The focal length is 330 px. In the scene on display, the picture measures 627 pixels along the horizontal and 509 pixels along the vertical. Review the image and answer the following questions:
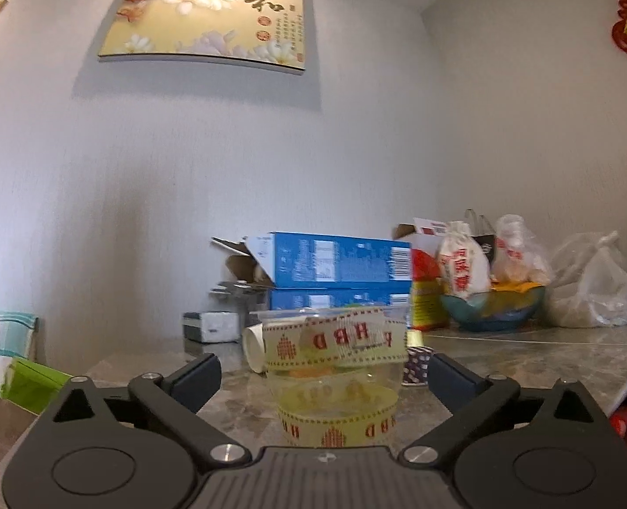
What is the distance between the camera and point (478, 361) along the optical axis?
1.051 ft

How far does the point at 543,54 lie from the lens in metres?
0.778

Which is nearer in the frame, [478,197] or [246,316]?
[246,316]

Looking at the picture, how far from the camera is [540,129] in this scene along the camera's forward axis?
0.838 meters

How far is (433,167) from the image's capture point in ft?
3.670

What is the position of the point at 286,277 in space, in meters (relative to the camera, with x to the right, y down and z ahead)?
(-0.048, 0.041, 0.577)

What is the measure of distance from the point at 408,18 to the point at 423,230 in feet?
4.005

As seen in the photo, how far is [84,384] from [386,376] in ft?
0.356

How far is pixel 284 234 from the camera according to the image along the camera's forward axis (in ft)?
1.922

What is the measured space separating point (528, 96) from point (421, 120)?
1.417ft

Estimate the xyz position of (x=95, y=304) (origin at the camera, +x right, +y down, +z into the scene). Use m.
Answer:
(-0.522, 0.106, 0.651)

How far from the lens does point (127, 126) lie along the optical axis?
2.441ft

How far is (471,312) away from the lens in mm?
567

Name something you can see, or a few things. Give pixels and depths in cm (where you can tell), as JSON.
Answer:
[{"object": "marble table", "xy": [521, 361], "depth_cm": 28.7}, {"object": "clear plastic cup", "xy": [334, 374]}]

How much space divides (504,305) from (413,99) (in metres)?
0.947

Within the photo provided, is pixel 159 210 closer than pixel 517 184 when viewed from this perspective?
Yes

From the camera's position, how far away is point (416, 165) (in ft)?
3.574

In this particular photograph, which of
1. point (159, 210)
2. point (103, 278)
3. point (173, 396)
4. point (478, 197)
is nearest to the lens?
point (173, 396)
